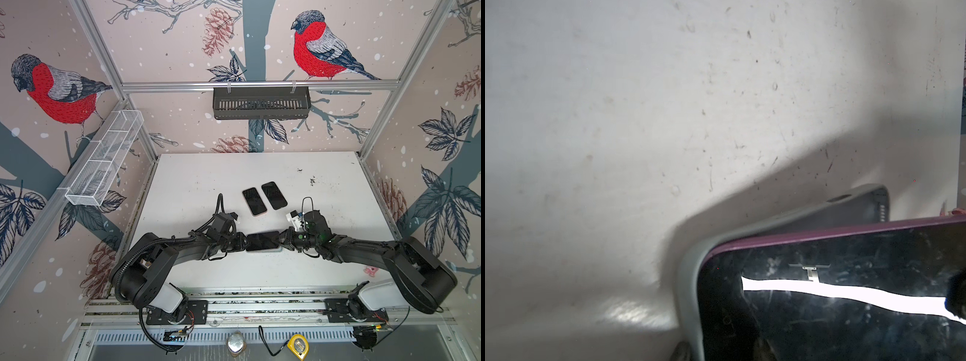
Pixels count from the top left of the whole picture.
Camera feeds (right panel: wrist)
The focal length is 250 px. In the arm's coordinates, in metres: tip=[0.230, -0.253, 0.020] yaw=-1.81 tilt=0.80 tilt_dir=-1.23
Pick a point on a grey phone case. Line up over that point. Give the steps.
Grey phone case: at (689, 300)
Where the gripper would land: (718, 352)
Offset right in the picture ≈ -0.010 m
Offset up in the picture ≈ 0.021 m
Picture right, in the arm's axes = (cos(yaw), sin(yaw)) = (cos(-1.81), sin(-1.81)) = (-0.237, -0.972)
Picture up, in the arm's axes = (-sin(yaw), cos(yaw)) = (0.972, -0.237)
Move = offset right × picture right + offset up × picture up = -0.010 × (-0.237, -0.972) + 0.021 × (0.972, -0.237) = (0.023, 0.005) m
Target = tip + move = (0.230, -0.253) + (0.023, 0.005) = (0.253, -0.248) m
Distance to move = √(0.023² + 0.005²) = 0.024 m
Lined up to begin with (within 0.02 m)? 0.024 ≥ 0.02, so no
